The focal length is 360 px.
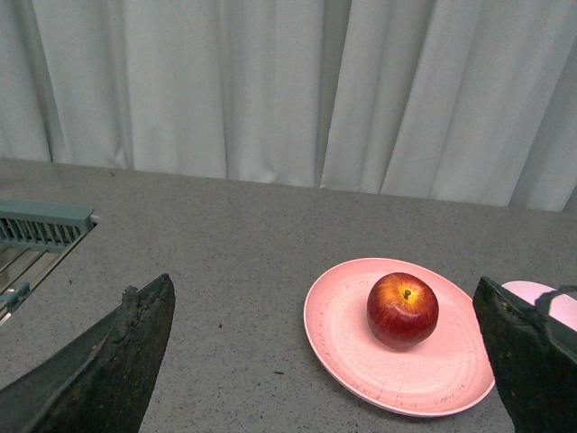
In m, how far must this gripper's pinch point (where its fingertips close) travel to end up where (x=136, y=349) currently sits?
0.05

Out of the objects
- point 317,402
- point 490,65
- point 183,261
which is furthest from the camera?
point 490,65

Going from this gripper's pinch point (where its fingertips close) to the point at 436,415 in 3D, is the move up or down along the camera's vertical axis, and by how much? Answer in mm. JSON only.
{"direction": "down", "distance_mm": 165}

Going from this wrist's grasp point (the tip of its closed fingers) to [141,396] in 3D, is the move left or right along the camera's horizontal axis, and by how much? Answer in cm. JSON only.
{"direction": "left", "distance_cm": 4.4}

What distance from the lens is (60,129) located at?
76.6 cm

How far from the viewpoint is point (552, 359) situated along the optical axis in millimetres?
72

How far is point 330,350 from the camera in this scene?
0.41m

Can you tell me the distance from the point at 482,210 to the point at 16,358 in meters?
0.79

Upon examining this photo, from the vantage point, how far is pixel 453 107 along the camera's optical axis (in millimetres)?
630

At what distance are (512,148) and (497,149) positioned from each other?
0.03m

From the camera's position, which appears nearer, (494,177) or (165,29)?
(165,29)

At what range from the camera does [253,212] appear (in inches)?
26.13

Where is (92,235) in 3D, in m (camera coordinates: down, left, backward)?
(0.023, 0.319, -0.582)

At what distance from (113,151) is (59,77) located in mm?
164

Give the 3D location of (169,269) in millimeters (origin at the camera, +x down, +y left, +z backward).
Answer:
(69, 173, -522)

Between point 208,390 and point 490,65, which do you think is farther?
point 490,65

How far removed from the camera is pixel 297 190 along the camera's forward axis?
2.423 feet

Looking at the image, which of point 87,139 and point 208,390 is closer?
point 208,390

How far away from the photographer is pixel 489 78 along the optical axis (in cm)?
61.1

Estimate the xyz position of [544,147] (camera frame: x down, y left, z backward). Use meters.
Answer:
(-0.143, -0.491, -0.683)

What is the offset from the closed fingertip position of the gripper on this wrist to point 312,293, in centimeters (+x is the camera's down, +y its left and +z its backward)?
(7.2, -2.1, -35.4)

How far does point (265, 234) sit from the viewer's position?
60.8cm

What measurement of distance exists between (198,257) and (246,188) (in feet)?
0.77

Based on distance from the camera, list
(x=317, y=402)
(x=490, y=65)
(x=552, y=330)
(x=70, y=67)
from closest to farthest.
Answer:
(x=552, y=330) < (x=317, y=402) < (x=490, y=65) < (x=70, y=67)

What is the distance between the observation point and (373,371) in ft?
1.29

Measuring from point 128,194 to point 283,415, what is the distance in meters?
0.52

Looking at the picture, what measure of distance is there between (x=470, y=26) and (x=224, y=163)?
19.62 inches
